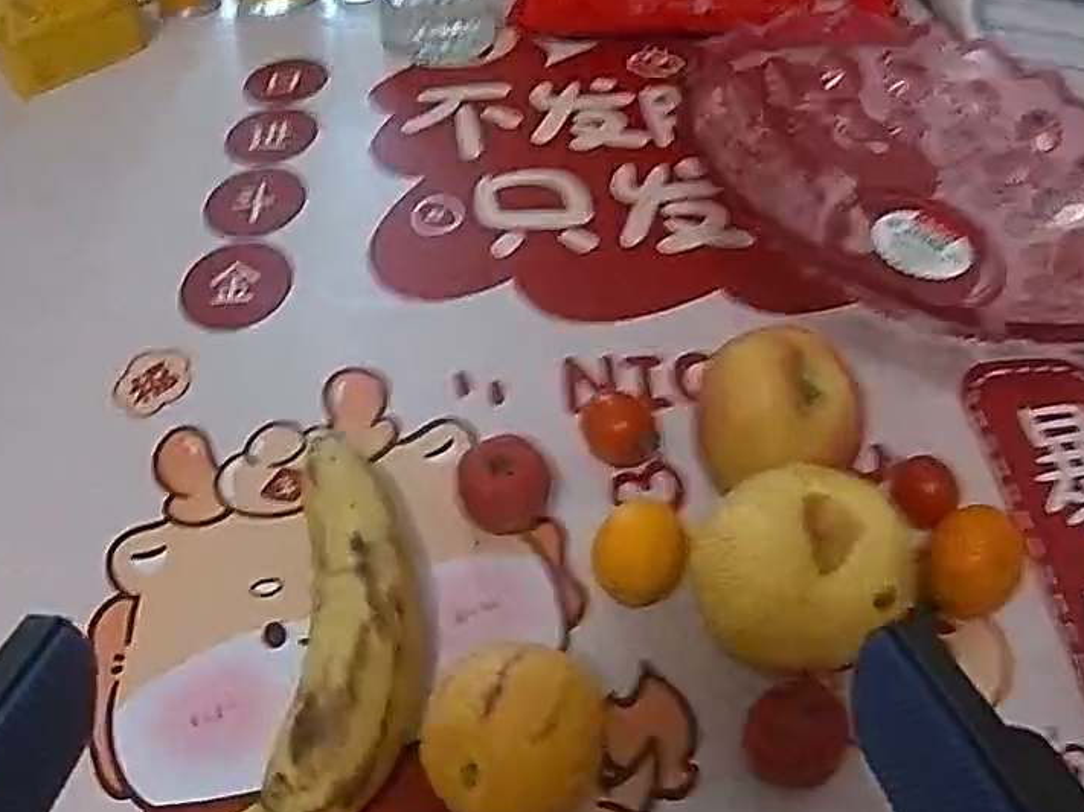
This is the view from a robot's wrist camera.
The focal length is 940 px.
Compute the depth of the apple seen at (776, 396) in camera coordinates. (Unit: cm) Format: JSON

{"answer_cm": 30.4}

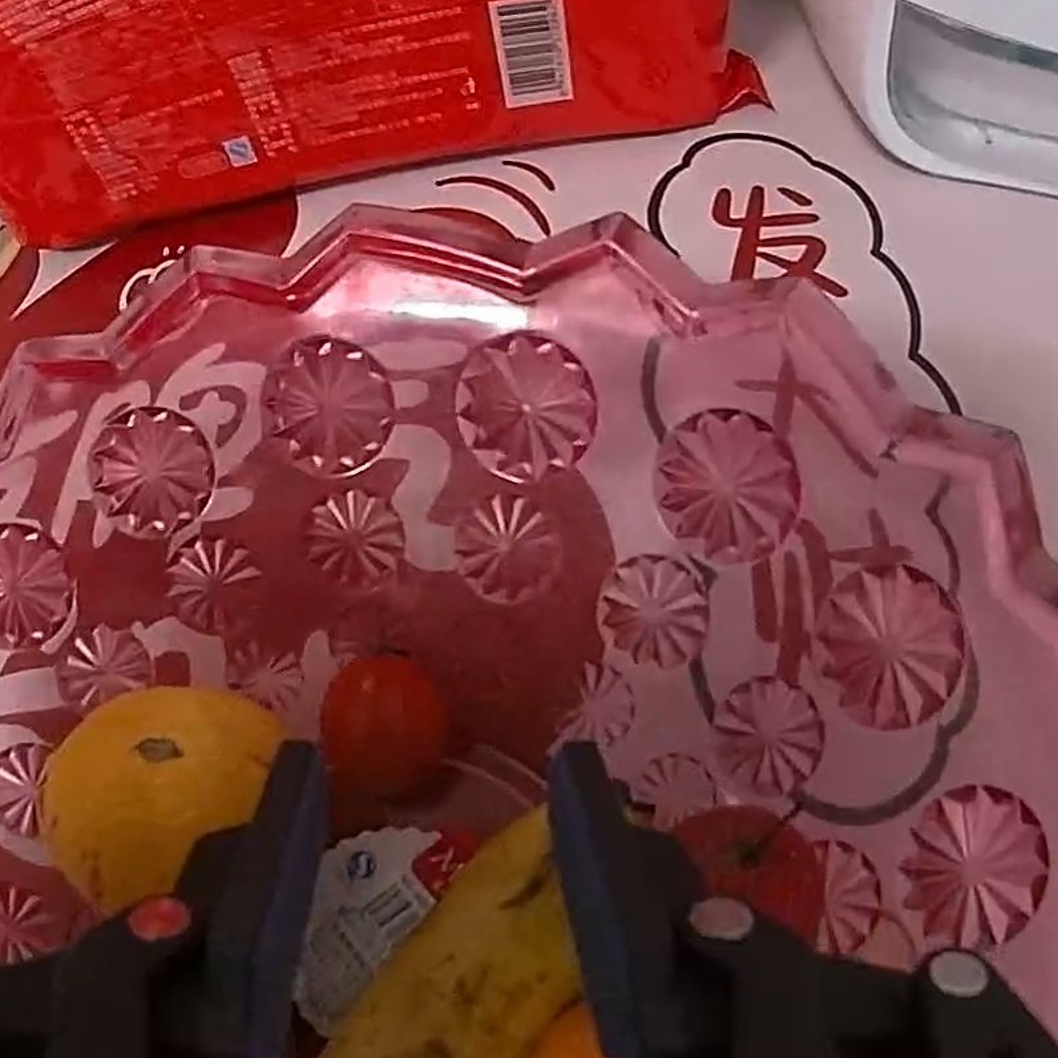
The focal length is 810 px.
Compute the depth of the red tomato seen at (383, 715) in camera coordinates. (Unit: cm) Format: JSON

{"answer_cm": 16.2}

